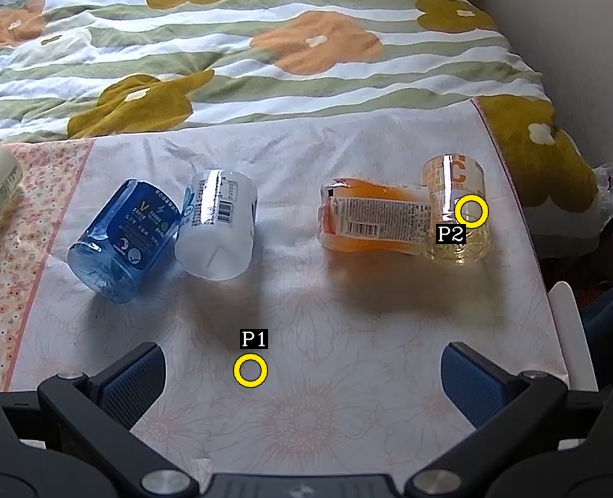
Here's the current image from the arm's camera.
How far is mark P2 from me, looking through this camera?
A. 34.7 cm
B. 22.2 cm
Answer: A.
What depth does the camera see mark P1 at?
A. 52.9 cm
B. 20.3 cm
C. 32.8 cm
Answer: C.
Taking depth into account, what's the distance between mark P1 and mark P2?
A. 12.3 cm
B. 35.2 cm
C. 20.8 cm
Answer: C.
